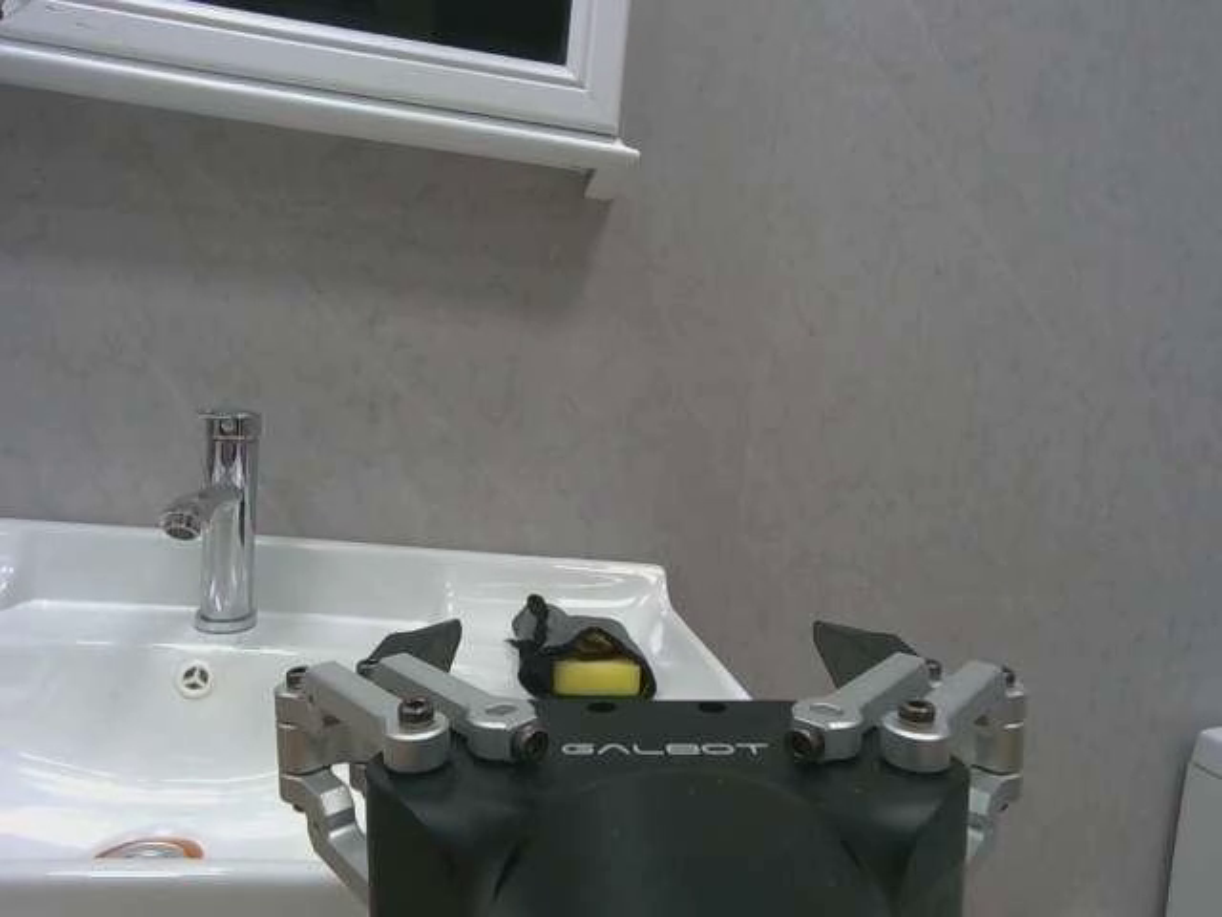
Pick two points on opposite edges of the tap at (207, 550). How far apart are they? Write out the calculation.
Real span ≈ 19.2 cm
Opposite edges: (205, 631), (211, 411)
Apparent span = sqrt((211 - 205)^2 + (631 - 411)^2) = 220 px
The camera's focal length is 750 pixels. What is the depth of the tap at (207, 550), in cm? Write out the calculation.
Depth = focal length * real span / apparent span = 750 * 19.2 / 220 = 65.5 cm
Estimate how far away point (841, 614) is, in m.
0.821
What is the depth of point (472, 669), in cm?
64.6
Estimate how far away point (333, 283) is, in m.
0.707
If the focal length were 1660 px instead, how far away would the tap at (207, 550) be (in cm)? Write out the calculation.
Depth = focal length * real span / apparent span = 1660 * 19.2 / 220 = 144.9 cm
